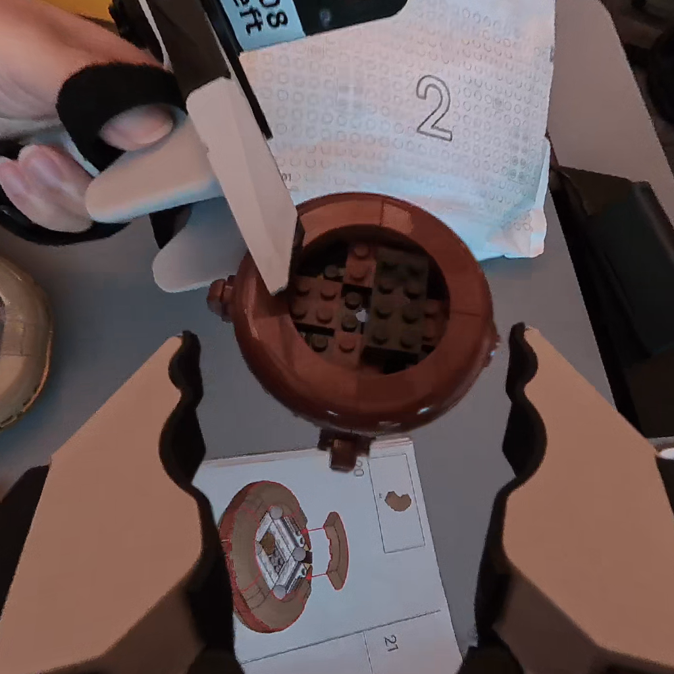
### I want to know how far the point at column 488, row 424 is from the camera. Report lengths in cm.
Around 34.8 centimeters

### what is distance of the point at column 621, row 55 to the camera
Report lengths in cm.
Around 60.9 centimeters

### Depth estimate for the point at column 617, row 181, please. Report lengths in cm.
Around 50.8 centimeters

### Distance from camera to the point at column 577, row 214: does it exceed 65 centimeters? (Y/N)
N

